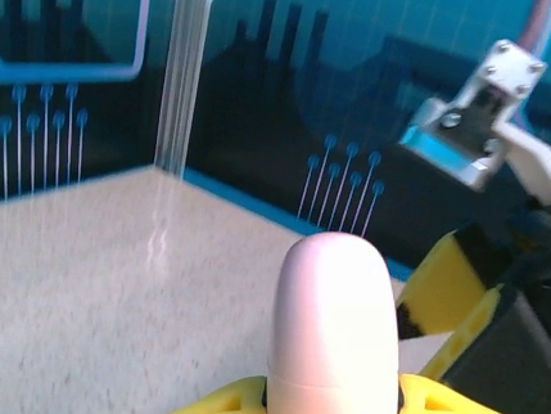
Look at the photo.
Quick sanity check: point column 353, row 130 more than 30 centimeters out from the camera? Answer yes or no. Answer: yes
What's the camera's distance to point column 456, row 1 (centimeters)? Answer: 61.0
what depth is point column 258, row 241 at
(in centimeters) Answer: 68.5
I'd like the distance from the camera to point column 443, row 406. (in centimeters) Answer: 7.6
